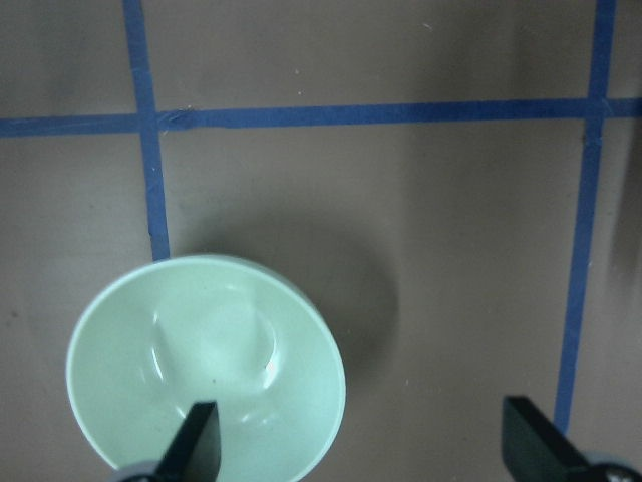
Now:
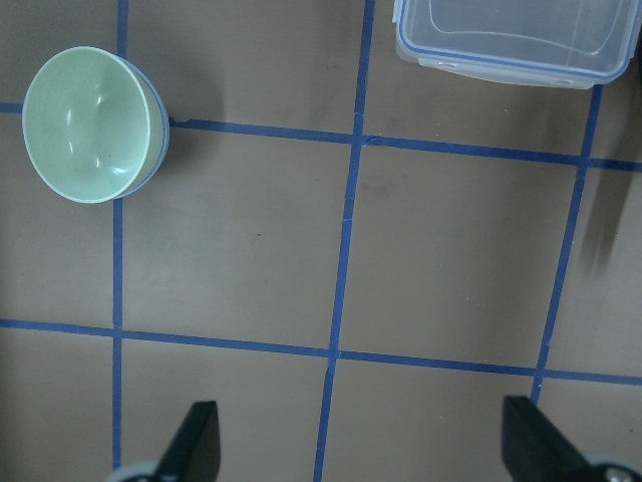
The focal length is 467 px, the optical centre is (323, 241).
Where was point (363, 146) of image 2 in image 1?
[163, 132]
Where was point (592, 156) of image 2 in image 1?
[611, 95]
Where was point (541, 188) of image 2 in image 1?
[517, 170]
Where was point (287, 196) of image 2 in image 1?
[46, 244]
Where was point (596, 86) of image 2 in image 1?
out of view
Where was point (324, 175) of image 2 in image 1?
[102, 197]
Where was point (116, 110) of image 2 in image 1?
out of view
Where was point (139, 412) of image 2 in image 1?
out of view
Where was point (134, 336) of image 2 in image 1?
out of view
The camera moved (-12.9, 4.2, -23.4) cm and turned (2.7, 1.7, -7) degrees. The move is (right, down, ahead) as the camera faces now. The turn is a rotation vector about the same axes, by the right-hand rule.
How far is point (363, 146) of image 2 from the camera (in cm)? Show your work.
Match in image 1: (163, 132)
Lens distortion: small
Without the rotation = (163, 132) rotated by (-2.7, -1.7, 7) degrees = (162, 135)
Disparity in x = 162 - 363 = -201 px
Pixels from centre = 162 - 323 = -161 px
Depth = (focal length * move right - pixels from centre * move ahead) / disparity = (467 * (-12.9) - (-161) * (-23.4)) / (-201) = (-6024.3 - 3767.4) / (-201) = -9791.7 / (-201) = 48.7 cm
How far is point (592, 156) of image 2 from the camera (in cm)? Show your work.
Match in image 1: (611, 95)
Lens distortion: small
Without the rotation = (611, 95) rotated by (-2.7, -1.7, 7) degrees = (603, 155)
Disparity in x = 603 - 592 = 11 px
Pixels from centre = 603 - 323 = 280 px
Depth = (focal length * move right - pixels from centre * move ahead) / disparity = (467 * (-12.9) - 280 * (-23.4)) / 11 = (-6024.3 - (-6552)) / 11 = 527.7 / 11 = 48.0 cm
